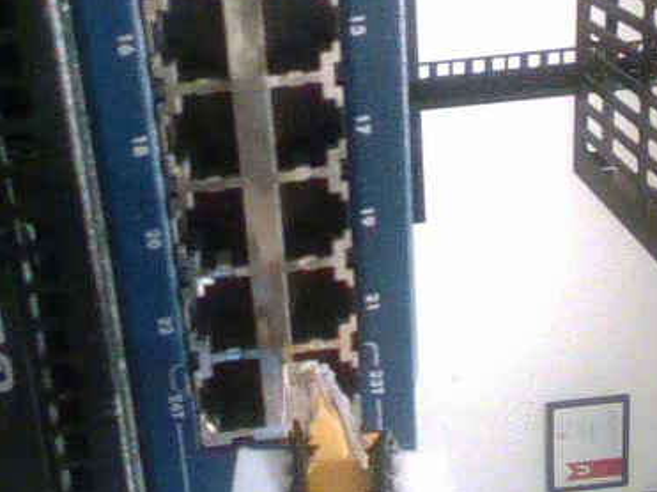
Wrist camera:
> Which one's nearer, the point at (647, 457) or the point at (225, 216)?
point at (225, 216)
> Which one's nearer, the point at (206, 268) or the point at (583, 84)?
point at (206, 268)
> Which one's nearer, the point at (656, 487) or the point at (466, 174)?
point at (466, 174)
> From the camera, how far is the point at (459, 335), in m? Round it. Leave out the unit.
3.2
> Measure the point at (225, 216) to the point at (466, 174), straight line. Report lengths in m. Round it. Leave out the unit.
2.8
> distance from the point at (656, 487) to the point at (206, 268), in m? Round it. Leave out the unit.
3.7
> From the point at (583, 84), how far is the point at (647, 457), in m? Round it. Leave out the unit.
3.2
